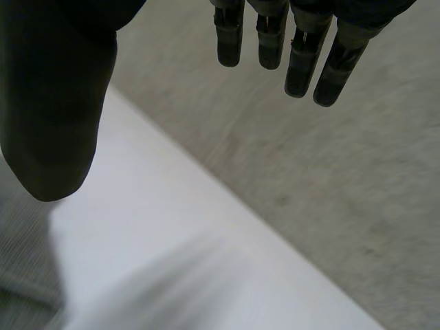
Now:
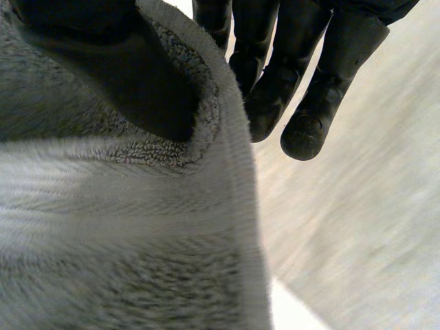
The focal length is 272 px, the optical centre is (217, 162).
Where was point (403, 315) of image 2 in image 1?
[274, 180]
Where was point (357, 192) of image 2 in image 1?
[257, 104]
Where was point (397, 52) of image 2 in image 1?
out of view
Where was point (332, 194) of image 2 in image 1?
[241, 106]
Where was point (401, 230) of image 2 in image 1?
[280, 130]
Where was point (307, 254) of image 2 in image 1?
[224, 148]
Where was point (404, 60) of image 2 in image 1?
out of view
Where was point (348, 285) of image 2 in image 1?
[247, 166]
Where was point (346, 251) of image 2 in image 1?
[247, 145]
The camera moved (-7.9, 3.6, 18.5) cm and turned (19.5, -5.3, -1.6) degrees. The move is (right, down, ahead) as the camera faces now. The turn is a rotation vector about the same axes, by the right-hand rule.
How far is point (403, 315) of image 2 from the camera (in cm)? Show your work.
In image 1: (274, 180)
Lens distortion: small
Without the rotation = (274, 180) rotated by (-19.5, 5.3, 1.6) degrees = (305, 283)
Disparity in x = 305 − 403 = -98 px
Pixels from centre = 305 − 217 = 88 px
Depth = (focal length × move right − pixels from centre × move ahead) / disparity = (272 × (-7.9) − 88 × 18.5) / (-98) = (-2148.8 − 1628) / (-98) = -3776.8 / (-98) = 38.5 cm
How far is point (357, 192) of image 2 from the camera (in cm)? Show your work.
In image 1: (257, 104)
Lens distortion: small
Without the rotation = (257, 104) rotated by (-19.5, 5.3, 1.6) degrees = (283, 199)
Disparity in x = 283 − 357 = -74 px
Pixels from centre = 283 − 217 = 66 px
Depth = (focal length × move right − pixels from centre × move ahead) / disparity = (272 × (-7.9) − 66 × 18.5) / (-74) = (-2148.8 − 1221) / (-74) = -3369.8 / (-74) = 45.5 cm
